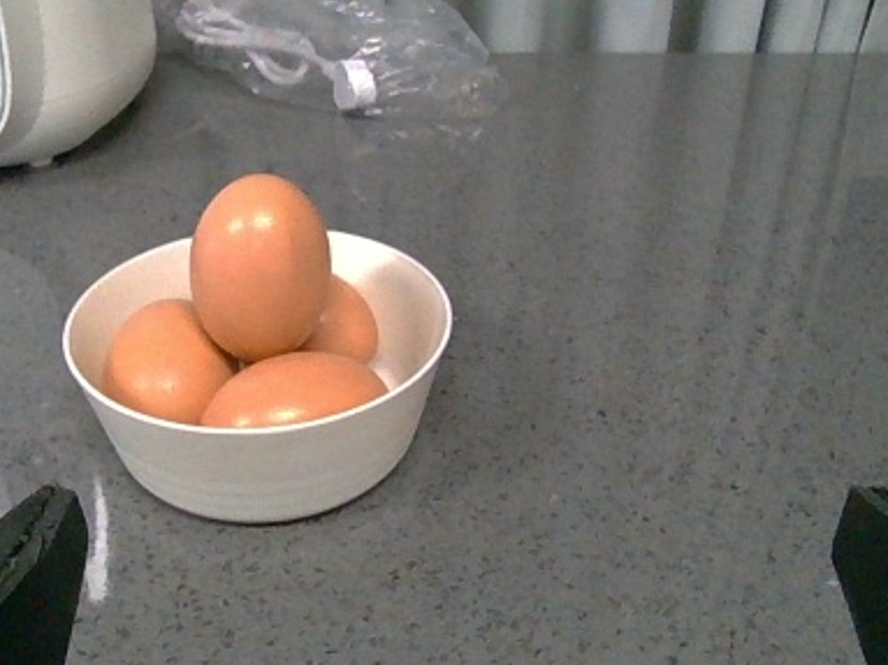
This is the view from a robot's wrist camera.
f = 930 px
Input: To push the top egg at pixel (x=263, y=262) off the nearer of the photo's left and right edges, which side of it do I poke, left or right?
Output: Right.
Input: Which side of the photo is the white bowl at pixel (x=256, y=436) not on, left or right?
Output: Right.
